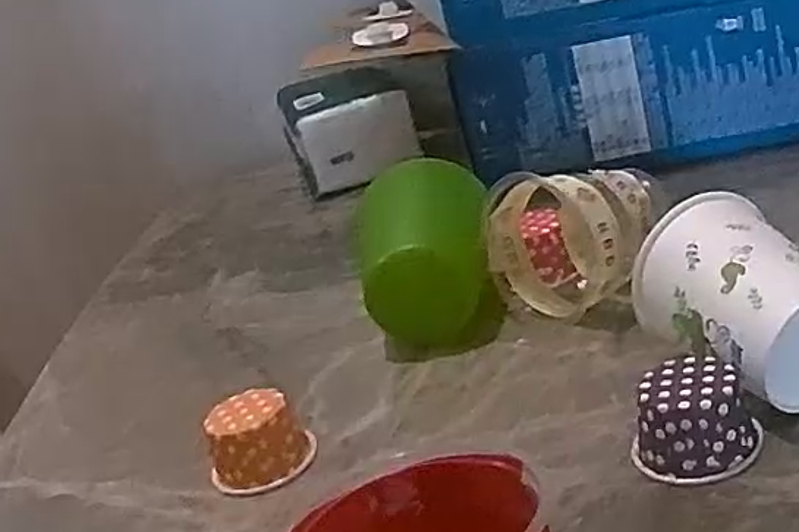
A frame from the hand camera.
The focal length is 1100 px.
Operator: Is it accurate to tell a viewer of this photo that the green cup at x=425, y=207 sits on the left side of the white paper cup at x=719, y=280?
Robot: Yes.
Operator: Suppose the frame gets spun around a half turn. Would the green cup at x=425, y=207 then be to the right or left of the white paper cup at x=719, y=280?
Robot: Right.
